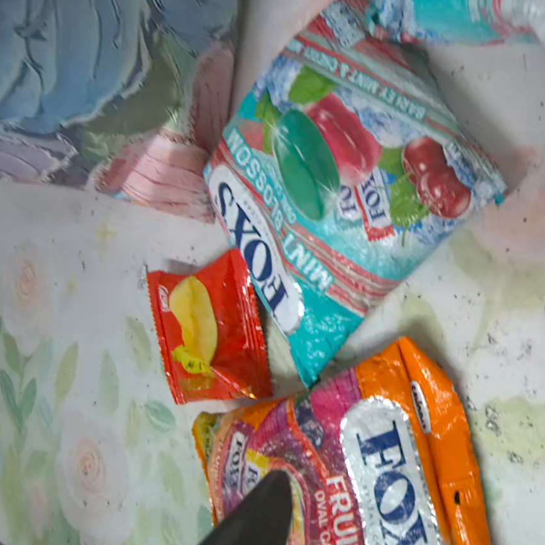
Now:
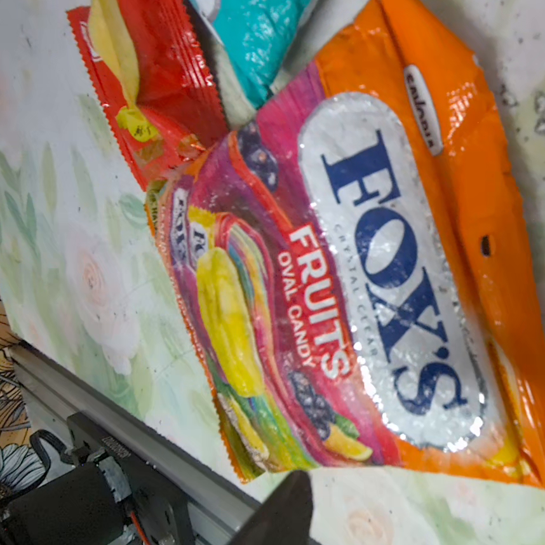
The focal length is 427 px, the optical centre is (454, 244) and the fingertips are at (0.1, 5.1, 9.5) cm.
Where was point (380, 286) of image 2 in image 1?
[389, 522]
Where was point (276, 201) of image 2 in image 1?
[319, 456]
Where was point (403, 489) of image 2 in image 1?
out of view
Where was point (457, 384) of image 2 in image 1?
out of view
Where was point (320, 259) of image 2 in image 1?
[347, 499]
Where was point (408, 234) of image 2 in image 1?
[410, 489]
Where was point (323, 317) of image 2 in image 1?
[346, 541]
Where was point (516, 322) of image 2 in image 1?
out of view
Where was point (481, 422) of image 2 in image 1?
out of view
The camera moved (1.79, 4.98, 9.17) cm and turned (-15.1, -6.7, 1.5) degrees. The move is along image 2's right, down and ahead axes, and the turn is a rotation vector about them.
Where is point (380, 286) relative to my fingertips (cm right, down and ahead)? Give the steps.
Match in image 1: (389, 522)
Lens distortion: small, but non-square pixels can throw off triangulation
Depth by eye ≈ 11.7 cm
Right of the camera = (x - centre x) × depth / focal length = (380 - 454) × 11.7 / 427 = -2.0 cm
Down from the camera = (y - centre y) × depth / focal length = (286 - 244) × 11.7 / 427 = 1.2 cm
Offset = (right, down, depth) - fingertips = (-2.0, 1.2, 11.7) - (0.1, 5.1, 9.5) = (-2.1, -3.9, 2.2) cm
If I closed now, would that point be between the fingertips? no
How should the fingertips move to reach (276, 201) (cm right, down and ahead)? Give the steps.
Match in image 1: (319, 456)
Lens distortion: small, but non-square pixels can throw off triangulation
Depth by eye ≈ 12.9 cm
Right of the camera = (x - centre x) × depth / focal length = (276 - 454) × 12.9 / 427 = -5.4 cm
Down from the camera = (y - centre y) × depth / focal length = (201 - 244) × 12.9 / 427 = -1.3 cm
Offset = (right, down, depth) - fingertips = (-5.4, -1.3, 12.9) - (0.1, 5.1, 9.5) = (-5.5, -6.4, 3.4) cm
If I closed now, would that point be between the fingertips? no
